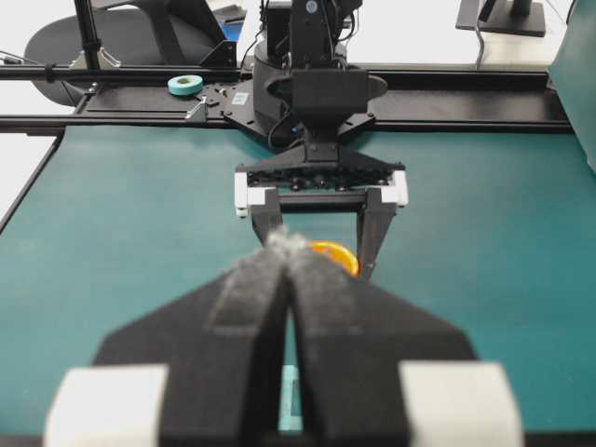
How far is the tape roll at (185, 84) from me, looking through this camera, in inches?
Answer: around 37.6 inches
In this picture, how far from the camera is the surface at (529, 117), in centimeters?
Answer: around 89.3 centimeters
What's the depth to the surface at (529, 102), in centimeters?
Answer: around 94.0 centimeters
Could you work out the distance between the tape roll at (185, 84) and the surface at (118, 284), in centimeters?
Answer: around 47.6 centimeters
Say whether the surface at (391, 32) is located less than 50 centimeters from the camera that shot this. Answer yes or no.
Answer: no
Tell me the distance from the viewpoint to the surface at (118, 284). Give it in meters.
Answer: around 0.573 meters
